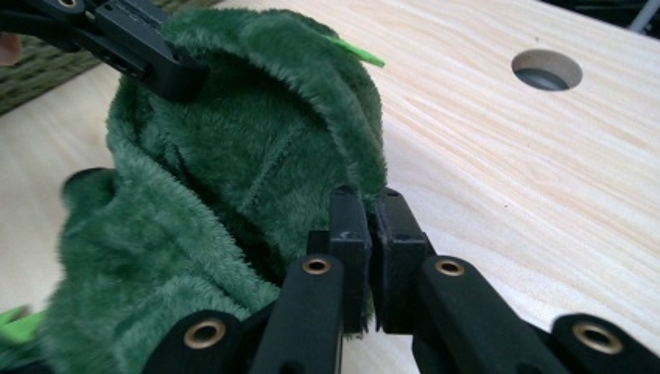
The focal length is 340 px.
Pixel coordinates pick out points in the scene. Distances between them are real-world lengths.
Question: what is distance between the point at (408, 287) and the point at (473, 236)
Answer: approximately 134 mm

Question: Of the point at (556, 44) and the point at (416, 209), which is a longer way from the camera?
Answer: the point at (556, 44)

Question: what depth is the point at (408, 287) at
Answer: approximately 74 mm

